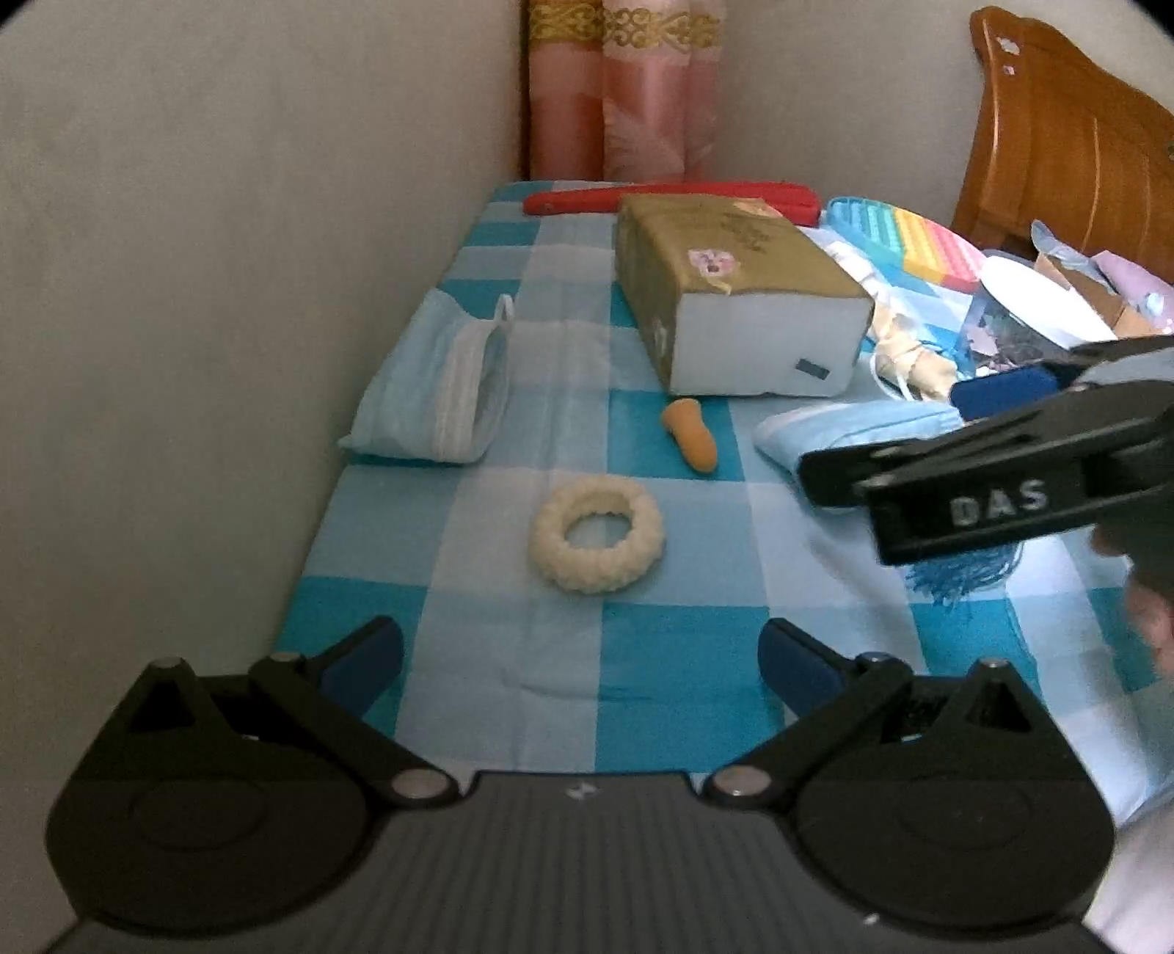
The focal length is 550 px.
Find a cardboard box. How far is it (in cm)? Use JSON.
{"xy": [739, 306], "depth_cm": 20.2}
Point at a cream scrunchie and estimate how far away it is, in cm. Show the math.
Pixel: (577, 568)
Opposite edges: (531, 533), (663, 533)
Size in pixels = 663 - 531 = 132 px
Physical size ≈ 4.2 cm
Distance = focal length * physical size / size in pixels = 550 * 4.2 / 132 = 17.5 cm
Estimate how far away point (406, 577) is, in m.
0.171
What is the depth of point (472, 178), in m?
0.372
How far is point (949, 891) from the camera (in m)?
0.032
